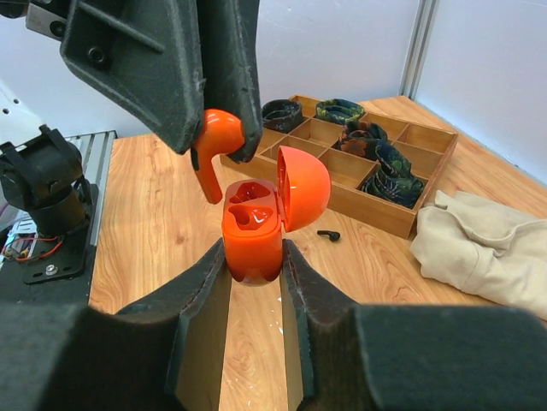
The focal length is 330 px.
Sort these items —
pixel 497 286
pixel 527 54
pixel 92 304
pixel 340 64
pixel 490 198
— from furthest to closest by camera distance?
pixel 340 64 > pixel 527 54 > pixel 490 198 > pixel 92 304 > pixel 497 286

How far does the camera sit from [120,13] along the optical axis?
125mm

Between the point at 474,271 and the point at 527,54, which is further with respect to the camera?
the point at 527,54

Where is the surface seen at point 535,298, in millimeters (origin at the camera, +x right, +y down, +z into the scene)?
(287, 103, 357)

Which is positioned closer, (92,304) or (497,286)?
(497,286)

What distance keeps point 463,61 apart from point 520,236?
0.446 metres

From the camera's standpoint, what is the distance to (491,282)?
1.200 ft

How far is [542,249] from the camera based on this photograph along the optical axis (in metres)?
0.406

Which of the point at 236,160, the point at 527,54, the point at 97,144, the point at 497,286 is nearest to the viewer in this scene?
the point at 236,160

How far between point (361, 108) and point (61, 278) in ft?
1.927

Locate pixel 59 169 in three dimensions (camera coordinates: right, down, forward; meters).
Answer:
(-0.262, -0.042, 0.408)

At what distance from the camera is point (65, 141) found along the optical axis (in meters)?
0.417

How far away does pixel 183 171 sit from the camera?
62.1cm

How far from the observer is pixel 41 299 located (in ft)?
1.310

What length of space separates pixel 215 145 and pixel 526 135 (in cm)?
69.4

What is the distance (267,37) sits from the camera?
2.299 feet

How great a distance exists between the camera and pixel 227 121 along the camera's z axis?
0.332 ft

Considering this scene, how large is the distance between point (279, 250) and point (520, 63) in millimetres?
692

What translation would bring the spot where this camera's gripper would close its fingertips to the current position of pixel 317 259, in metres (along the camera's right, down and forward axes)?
(0.068, 0.054, 0.294)

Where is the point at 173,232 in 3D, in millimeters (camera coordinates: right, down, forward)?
(-143, 43, 487)

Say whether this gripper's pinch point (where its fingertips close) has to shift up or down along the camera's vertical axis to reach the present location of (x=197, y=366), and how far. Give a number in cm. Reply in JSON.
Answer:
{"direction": "down", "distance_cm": 1.8}

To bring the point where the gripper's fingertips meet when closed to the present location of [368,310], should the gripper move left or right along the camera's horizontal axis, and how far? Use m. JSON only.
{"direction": "right", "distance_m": 0.017}

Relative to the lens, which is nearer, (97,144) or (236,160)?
(236,160)

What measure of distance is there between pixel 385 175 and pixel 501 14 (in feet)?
1.362

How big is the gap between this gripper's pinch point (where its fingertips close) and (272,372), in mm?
235

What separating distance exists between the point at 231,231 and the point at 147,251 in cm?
38.9

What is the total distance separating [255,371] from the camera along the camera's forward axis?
0.332 metres
